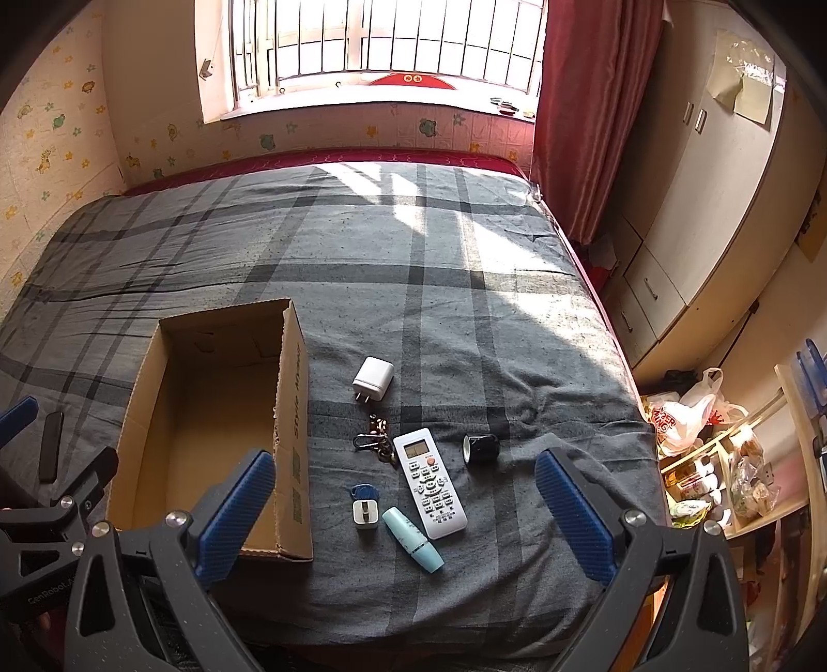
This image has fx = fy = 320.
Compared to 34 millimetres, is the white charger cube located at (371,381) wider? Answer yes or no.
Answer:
Yes.
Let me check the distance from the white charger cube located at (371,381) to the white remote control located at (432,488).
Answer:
15.9 centimetres.
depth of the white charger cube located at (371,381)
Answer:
41.8 centimetres.
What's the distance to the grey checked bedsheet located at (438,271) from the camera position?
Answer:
58.8 centimetres.
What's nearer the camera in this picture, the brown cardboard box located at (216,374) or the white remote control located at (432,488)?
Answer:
The white remote control.
